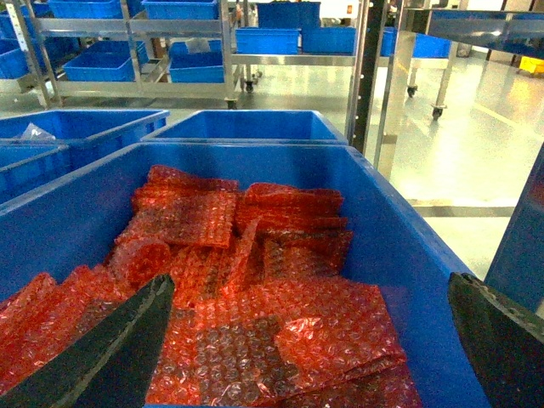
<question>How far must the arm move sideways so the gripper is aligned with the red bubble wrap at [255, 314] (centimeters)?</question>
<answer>It's 2.8 cm to the left.</answer>
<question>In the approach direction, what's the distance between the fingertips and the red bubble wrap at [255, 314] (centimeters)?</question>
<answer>Something like 11.8 cm.</answer>
